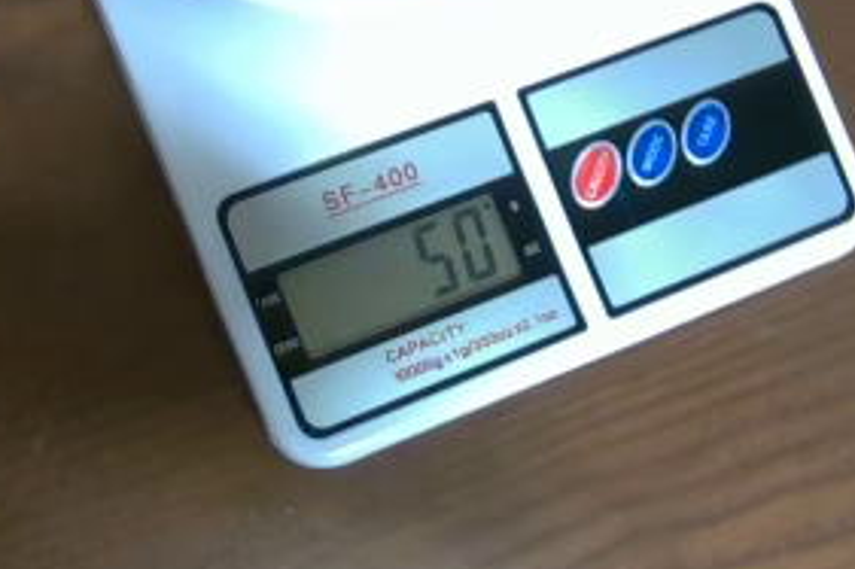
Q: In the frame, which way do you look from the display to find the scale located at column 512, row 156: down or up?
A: Up.
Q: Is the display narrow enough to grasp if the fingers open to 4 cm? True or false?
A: True.
